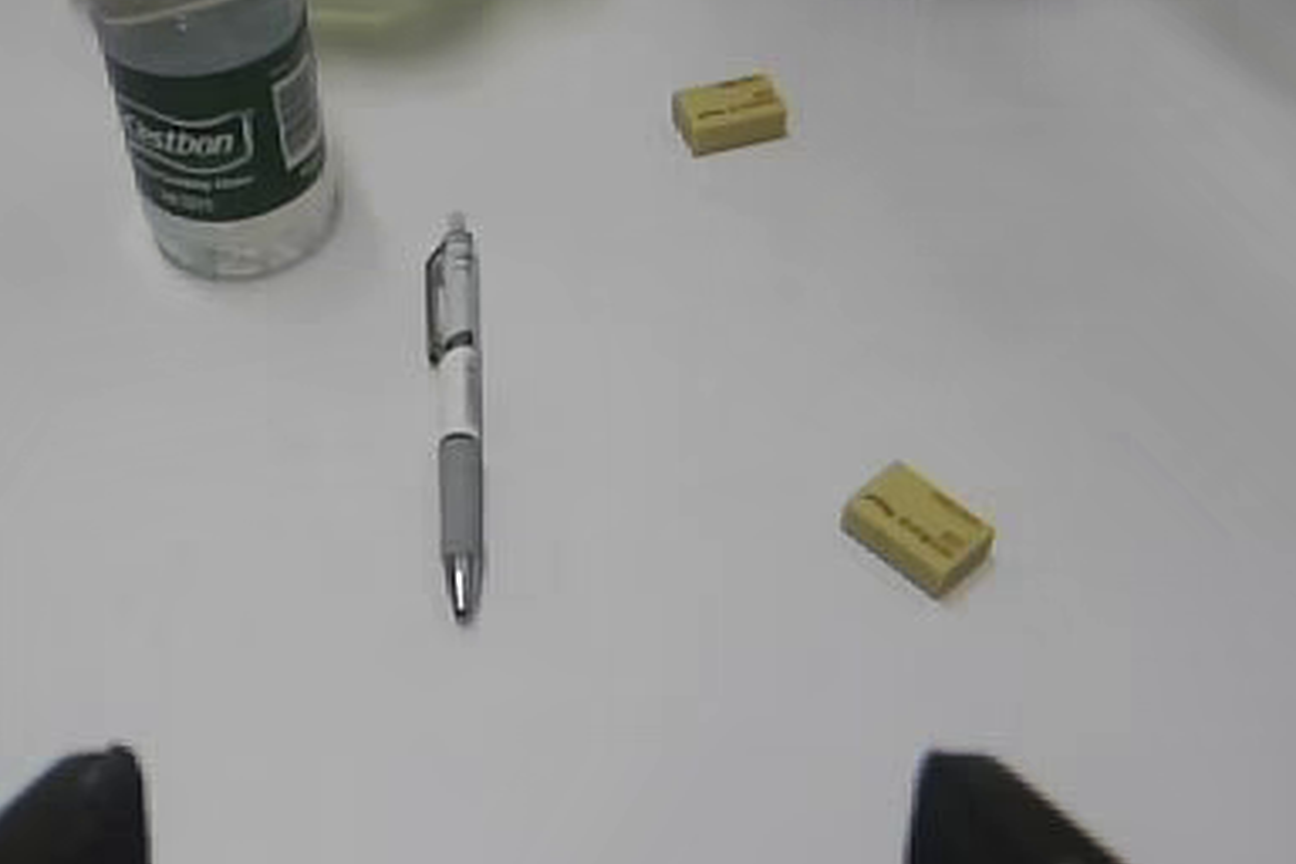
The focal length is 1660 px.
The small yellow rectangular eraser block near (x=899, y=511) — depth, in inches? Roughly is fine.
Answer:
Somewhere near 17 inches.
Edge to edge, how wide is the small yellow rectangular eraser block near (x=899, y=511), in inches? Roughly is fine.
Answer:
I'd put it at 1 inch.
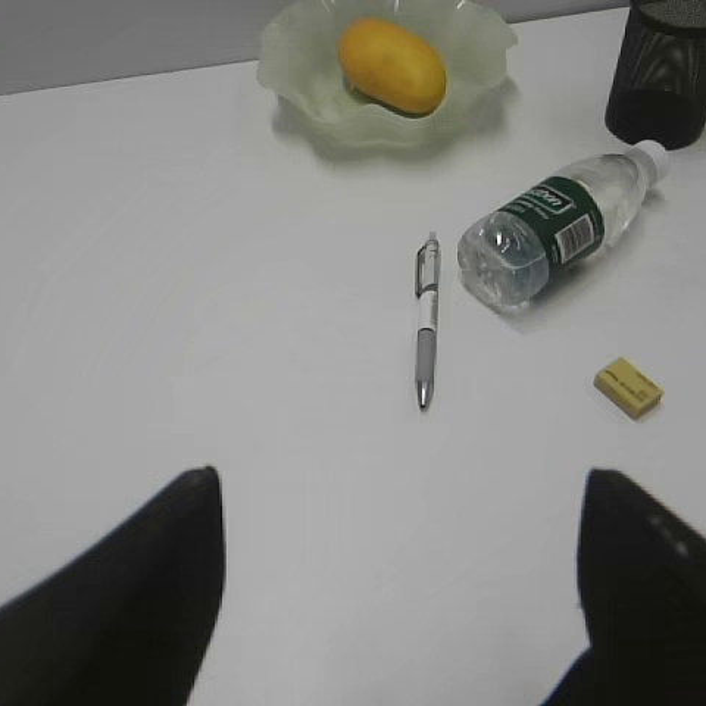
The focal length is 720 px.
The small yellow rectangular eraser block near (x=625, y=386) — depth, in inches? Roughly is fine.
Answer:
Somewhere near 16 inches.
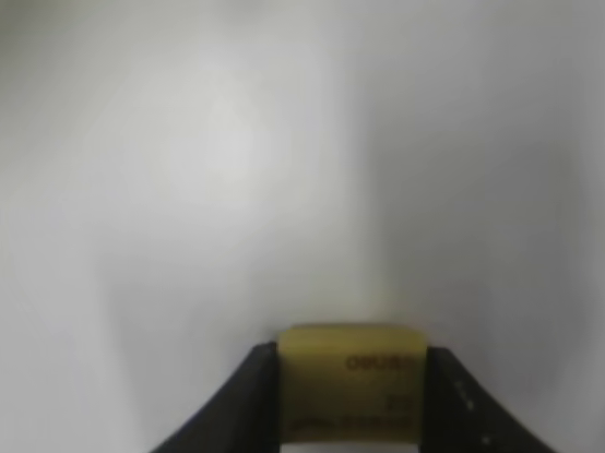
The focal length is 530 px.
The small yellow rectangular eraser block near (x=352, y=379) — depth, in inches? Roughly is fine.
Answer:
Somewhere near 4 inches.
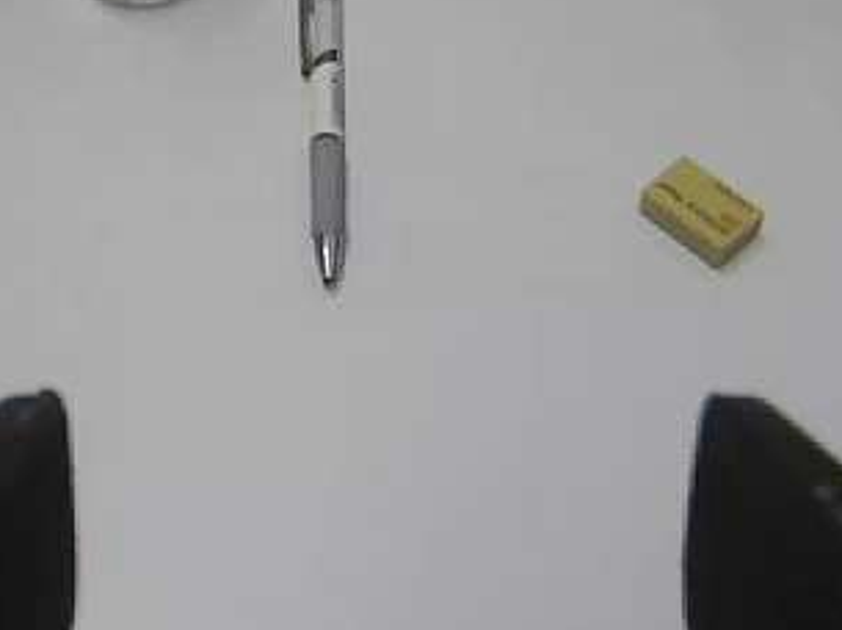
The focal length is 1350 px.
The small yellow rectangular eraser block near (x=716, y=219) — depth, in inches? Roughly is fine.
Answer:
Somewhere near 17 inches.
